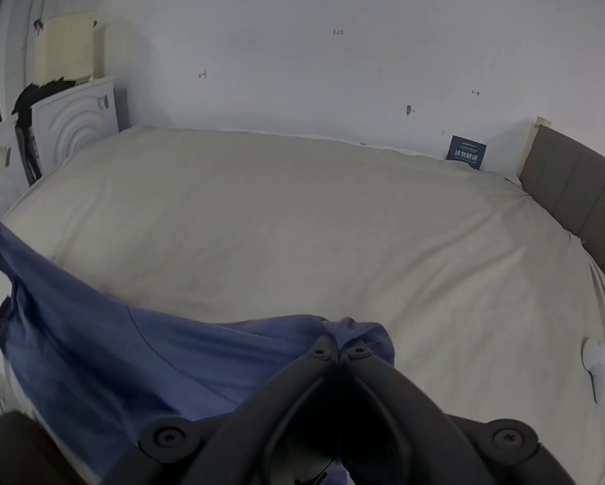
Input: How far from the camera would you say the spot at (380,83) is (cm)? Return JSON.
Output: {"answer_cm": 83.8}
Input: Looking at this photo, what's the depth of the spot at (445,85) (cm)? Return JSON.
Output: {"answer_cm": 75.6}
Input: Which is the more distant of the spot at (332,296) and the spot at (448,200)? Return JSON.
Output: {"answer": "spot at (448,200)"}
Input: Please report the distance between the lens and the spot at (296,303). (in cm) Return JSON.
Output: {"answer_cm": 33.6}
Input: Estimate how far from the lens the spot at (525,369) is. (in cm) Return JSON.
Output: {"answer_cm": 22.4}
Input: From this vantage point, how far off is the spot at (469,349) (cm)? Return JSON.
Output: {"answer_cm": 26.7}
